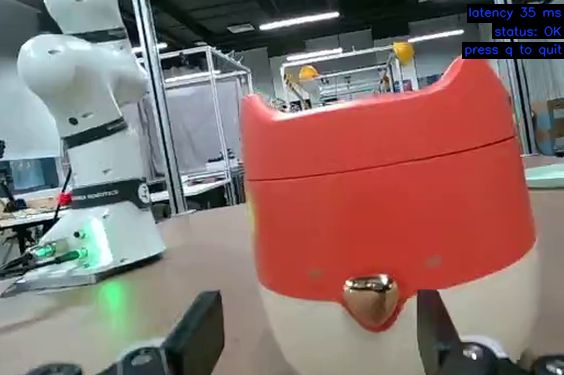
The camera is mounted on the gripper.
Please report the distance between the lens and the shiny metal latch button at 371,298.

Close to 19.1 cm.

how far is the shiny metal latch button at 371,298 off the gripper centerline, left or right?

2.0 cm right, approximately.

